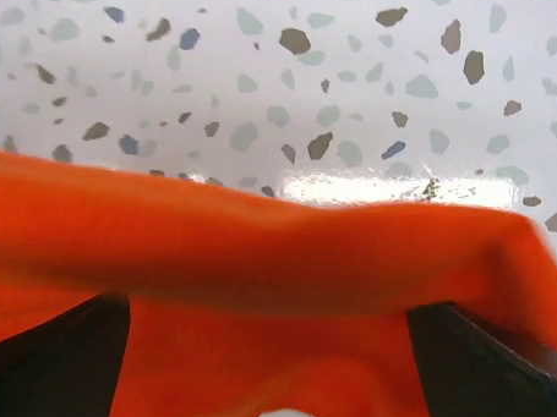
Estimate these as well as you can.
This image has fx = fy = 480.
[request] Next, the distance between the point at (85,97) and the point at (464,88). (in metres) Return JSON.
[reply] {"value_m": 0.250}
[request] camera to the point at (464,88) distance pls
(in metres) Return JSON.
[reply] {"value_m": 0.303}
[request] The point at (136,6) is how far from the camera, in metres? Return JSON.
[reply] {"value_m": 0.335}
